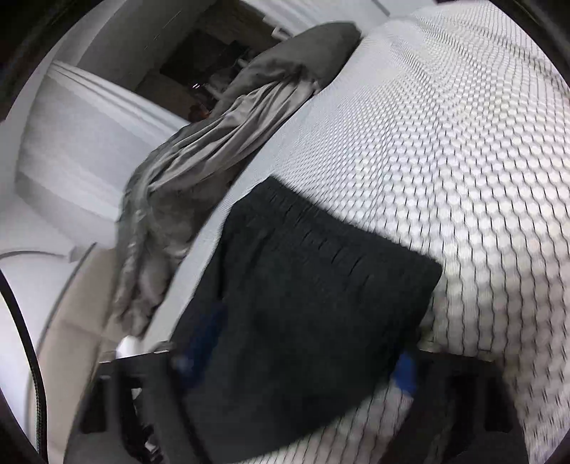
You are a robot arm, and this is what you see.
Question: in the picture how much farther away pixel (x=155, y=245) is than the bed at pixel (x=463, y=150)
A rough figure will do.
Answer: Roughly 57 centimetres farther from the camera.

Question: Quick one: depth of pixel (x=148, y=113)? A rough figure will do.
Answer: 135 centimetres.

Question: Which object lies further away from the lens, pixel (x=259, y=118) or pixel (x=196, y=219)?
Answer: Pixel (x=196, y=219) is farther.

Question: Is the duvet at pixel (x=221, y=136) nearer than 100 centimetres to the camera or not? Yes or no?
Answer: Yes.

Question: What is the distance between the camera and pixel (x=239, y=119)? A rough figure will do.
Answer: Pixel (x=239, y=119) sits about 63 centimetres away.

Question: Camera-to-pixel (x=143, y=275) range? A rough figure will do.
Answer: 69 centimetres.

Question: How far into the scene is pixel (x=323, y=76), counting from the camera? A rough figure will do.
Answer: I'd say 54 centimetres.

